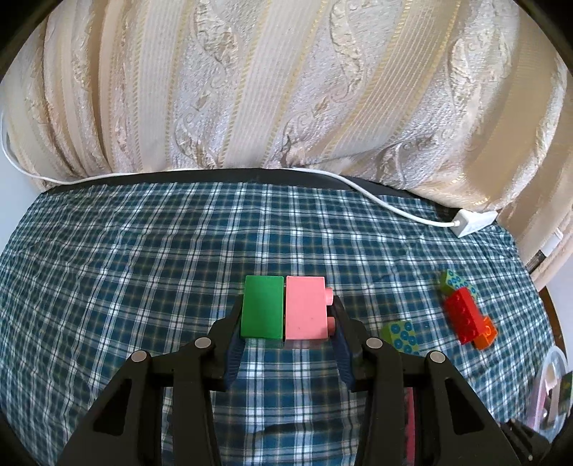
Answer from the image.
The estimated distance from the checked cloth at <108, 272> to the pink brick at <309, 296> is 24 centimeters.
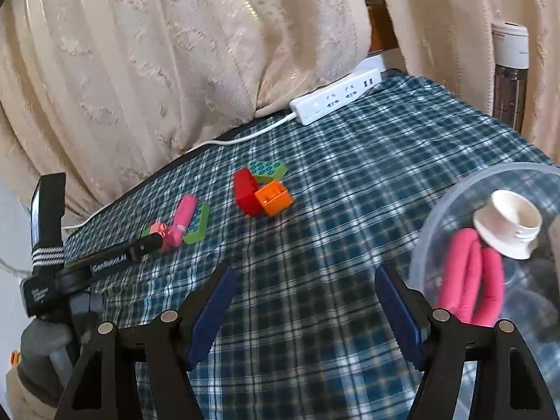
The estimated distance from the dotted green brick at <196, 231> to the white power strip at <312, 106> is 27 centimeters.
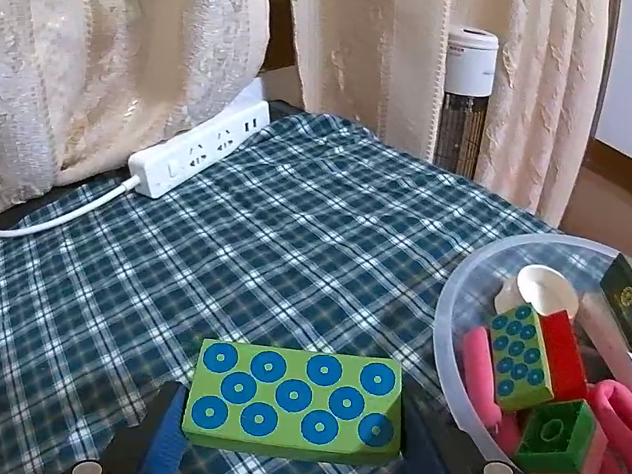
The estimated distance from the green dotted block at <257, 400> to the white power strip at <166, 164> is 34 centimeters.
